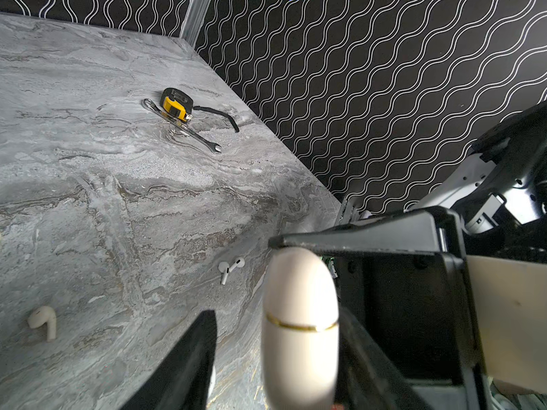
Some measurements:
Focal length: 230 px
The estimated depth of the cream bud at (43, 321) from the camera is 225 mm.
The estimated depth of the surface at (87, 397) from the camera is 224 mm.
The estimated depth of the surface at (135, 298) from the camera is 286 mm.
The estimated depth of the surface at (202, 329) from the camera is 82 mm.
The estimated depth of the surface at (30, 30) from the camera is 406 mm.
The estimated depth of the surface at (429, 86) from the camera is 533 mm.
